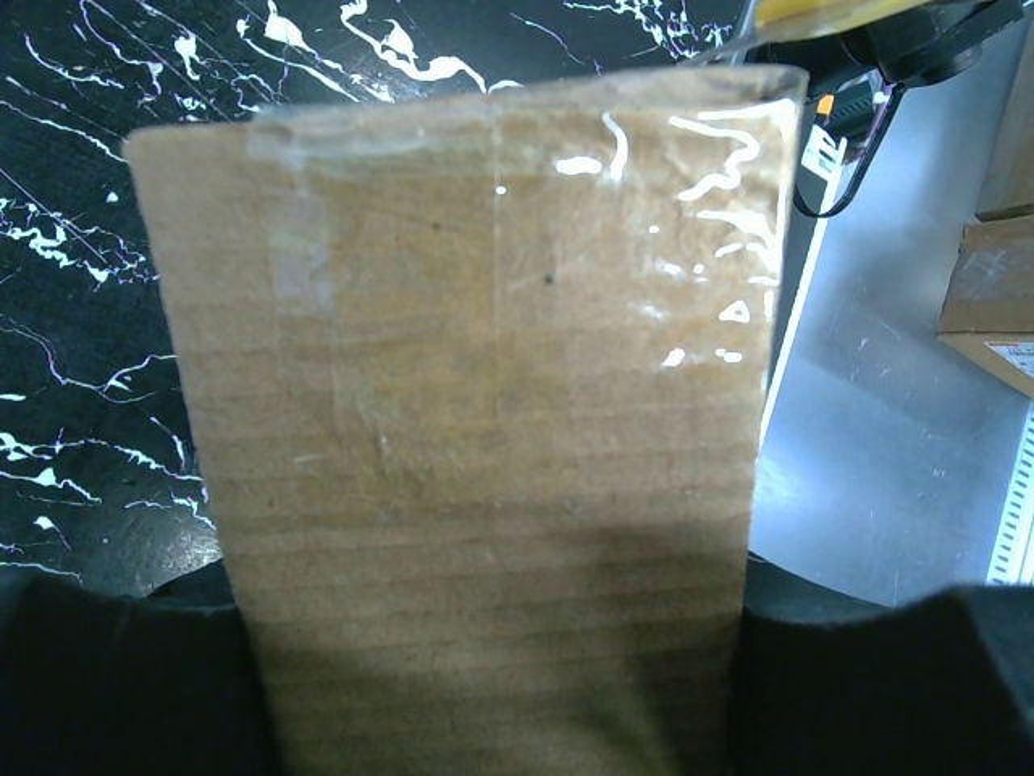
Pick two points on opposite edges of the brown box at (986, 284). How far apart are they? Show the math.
True span ≈ 13.1 cm
Endpoints: (986, 223), (986, 369)
Span in pixels = 369 - 223 = 146 px
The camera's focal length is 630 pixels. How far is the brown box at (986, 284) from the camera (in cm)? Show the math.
Depth = focal length * true span / span in pixels = 630 * 13.1 / 146 = 56.5 cm
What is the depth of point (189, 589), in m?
0.07
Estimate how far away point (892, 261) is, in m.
0.53
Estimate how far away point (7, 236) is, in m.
0.28
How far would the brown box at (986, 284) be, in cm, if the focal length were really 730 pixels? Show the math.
Depth = focal length * true span / span in pixels = 730 * 13.1 / 146 = 65.5 cm
